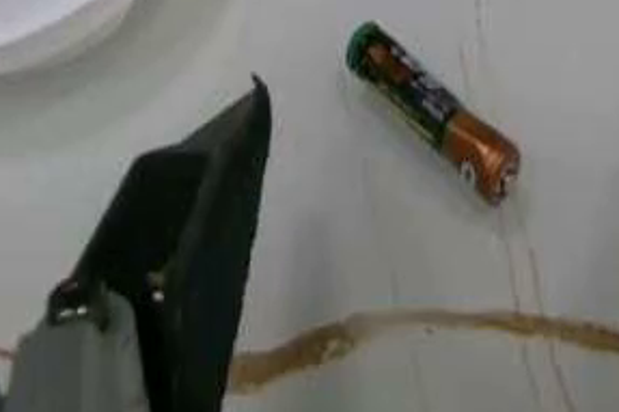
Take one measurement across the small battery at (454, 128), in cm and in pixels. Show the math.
True size ≈ 4.4 cm
Edge pixels: (354, 31), (512, 184)
Size in the image = sqrt((512 - 354)^2 + (184 - 31)^2) = 220 px
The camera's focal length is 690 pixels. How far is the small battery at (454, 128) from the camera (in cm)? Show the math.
Distance = focal length * true size / size in the image = 690 * 4.4 / 220 = 13.8 cm
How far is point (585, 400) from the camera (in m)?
0.114
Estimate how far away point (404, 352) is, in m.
0.122
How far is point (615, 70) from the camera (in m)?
0.149
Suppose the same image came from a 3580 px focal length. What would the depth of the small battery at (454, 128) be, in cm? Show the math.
Distance = focal length * true size / size in the image = 3580 * 4.4 / 220 = 71.6 cm
